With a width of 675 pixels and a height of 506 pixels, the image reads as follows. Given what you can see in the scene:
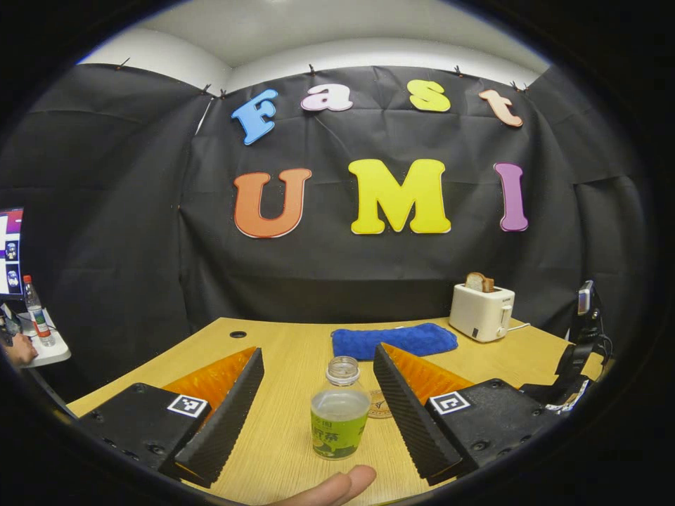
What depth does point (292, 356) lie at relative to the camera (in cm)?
43.9

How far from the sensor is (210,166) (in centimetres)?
69.5

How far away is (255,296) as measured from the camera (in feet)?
2.19

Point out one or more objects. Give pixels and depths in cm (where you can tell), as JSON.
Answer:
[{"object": "uncapped clear water bottle", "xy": [339, 411]}, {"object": "monitor", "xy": [0, 250]}, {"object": "coaster", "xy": [381, 406], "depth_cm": 24.1}]

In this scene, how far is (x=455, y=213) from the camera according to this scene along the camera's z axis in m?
0.63

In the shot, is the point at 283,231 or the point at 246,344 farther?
the point at 283,231

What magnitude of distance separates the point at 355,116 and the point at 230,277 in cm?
77.2

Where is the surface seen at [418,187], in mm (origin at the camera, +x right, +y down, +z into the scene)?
(257, -231, 636)

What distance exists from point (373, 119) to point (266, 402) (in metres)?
0.93

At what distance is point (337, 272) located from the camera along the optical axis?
0.65 m

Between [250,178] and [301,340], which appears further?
[250,178]

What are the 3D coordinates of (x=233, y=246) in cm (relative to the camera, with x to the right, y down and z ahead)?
(-33.8, -2.6, 66.6)

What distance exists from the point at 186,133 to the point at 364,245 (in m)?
0.90

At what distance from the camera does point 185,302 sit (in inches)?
25.73

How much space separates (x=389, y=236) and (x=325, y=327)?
0.36m

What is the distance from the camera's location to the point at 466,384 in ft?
0.27

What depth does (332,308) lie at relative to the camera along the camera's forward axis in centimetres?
65.9
